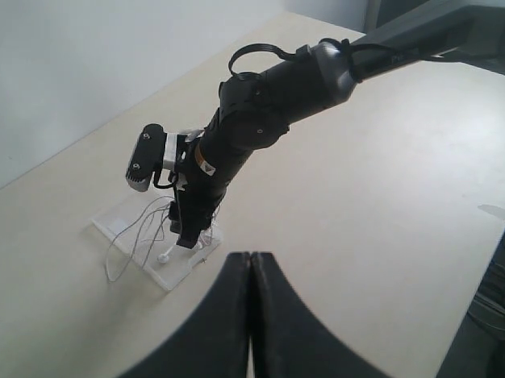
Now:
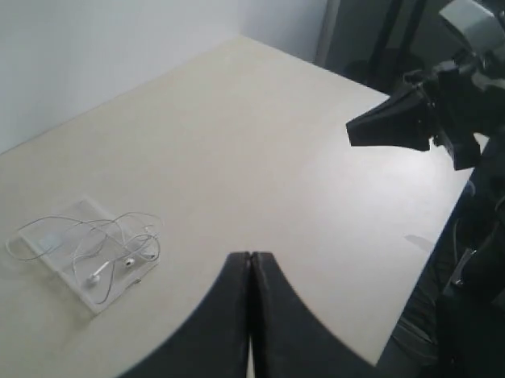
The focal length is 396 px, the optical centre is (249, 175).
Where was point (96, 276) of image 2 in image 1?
[166, 256]
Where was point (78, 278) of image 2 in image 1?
[149, 259]
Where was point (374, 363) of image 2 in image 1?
[450, 341]
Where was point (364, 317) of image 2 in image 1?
[435, 292]
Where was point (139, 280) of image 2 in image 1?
[204, 259]
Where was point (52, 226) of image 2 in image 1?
[120, 212]
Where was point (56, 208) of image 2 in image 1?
[122, 195]
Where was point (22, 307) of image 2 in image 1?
[100, 288]
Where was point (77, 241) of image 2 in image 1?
[144, 225]
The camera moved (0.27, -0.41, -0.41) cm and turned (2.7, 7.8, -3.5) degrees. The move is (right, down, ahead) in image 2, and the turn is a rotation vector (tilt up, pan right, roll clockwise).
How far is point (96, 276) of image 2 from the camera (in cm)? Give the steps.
Match in image 1: (166, 256)
Lens distortion: small
Without the rotation = (166, 256) rotated by (-2.7, -7.8, 3.5) degrees = (101, 272)
Parallax in x = 101 - 96 = 5 px, too small to triangulate
Depth ~ 55.8 cm
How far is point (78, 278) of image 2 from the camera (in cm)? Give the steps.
Match in image 1: (149, 259)
Lens distortion: small
Without the rotation = (149, 259) rotated by (-2.7, -7.8, 3.5) degrees = (82, 275)
Parallax in x = 82 - 78 = 4 px, too small to triangulate
Depth ~ 55.6 cm
